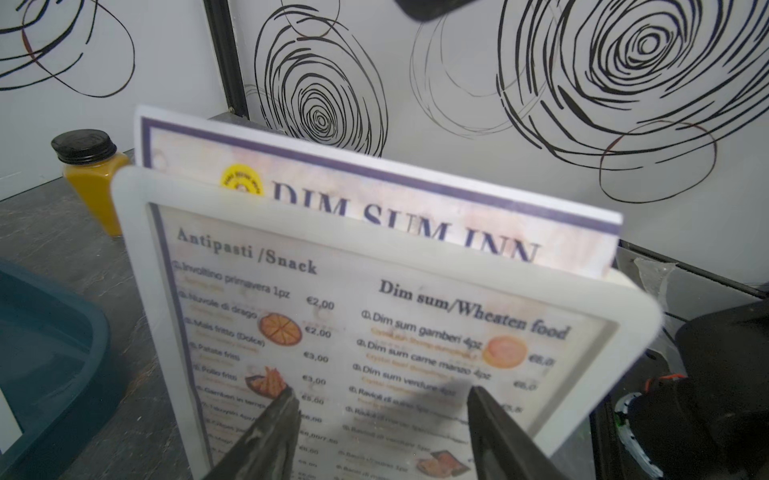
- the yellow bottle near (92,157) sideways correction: Left 28.3 cm.
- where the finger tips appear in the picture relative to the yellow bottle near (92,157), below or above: Below.
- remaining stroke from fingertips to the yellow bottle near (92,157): 20.6 cm.
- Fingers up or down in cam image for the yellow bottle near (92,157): Up.
